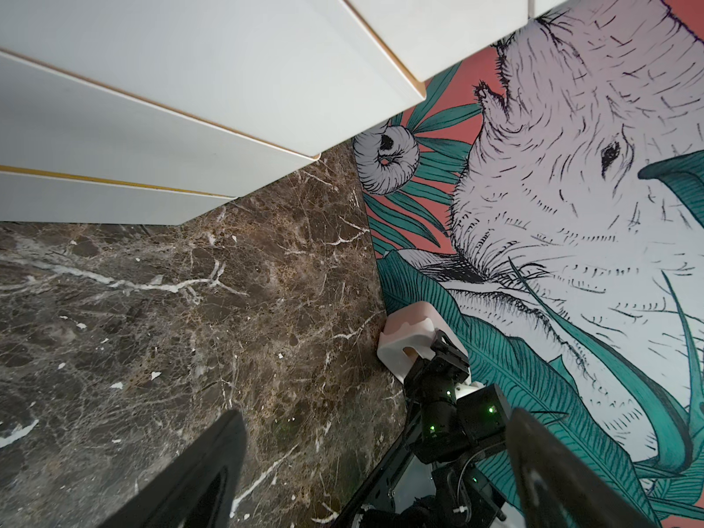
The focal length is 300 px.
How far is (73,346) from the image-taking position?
24.8 cm

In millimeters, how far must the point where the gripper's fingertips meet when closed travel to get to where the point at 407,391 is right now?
445

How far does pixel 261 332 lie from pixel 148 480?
0.161 meters

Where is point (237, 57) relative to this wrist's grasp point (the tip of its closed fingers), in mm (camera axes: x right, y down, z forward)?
(-53, -127, 26)

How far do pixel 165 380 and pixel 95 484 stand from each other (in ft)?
0.253

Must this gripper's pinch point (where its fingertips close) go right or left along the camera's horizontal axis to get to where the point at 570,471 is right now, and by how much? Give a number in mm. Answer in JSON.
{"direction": "right", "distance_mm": 43}

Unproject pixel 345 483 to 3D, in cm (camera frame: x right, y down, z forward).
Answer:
(-0.8, 30.7, 45.3)

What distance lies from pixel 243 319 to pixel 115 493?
0.559 feet

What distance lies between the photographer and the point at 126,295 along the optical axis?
28.3cm

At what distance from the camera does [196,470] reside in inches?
2.96

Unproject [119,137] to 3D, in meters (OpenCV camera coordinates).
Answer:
(-0.120, -0.062, 0.161)

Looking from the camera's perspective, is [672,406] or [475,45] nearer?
[475,45]

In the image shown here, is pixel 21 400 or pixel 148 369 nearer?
pixel 21 400

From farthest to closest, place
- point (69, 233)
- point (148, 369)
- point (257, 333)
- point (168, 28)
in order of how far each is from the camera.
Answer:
1. point (257, 333)
2. point (148, 369)
3. point (69, 233)
4. point (168, 28)

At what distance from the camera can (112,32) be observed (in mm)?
104

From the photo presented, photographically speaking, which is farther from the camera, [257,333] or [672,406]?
[672,406]

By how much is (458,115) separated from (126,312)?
2.180 feet

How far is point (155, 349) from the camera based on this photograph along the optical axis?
11.49 inches

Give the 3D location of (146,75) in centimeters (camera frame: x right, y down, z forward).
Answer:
(-8.3, -7.2, 12.4)

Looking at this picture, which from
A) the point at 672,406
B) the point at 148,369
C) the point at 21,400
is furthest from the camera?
the point at 672,406

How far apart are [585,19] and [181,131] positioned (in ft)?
2.361

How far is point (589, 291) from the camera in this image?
1.690 ft

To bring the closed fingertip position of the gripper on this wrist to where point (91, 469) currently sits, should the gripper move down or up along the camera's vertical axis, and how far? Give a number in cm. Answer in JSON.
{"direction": "down", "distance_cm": 9.8}

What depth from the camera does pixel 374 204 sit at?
0.759 meters

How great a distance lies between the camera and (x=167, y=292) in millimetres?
311

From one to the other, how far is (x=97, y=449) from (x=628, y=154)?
0.781 metres

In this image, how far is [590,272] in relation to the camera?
513 millimetres
